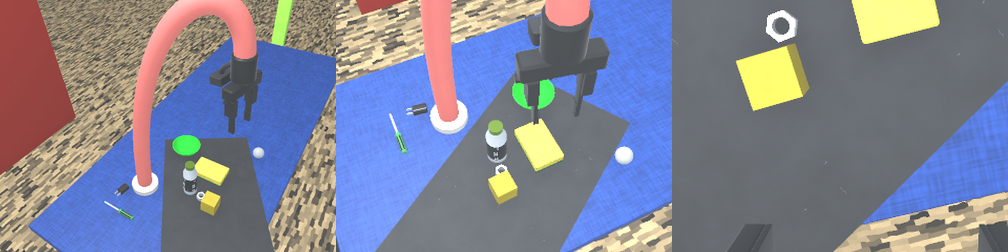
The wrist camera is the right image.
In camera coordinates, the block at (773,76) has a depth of 14.5 inches.
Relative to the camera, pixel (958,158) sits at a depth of 16.8 inches.
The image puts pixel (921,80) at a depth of 16.1 inches.
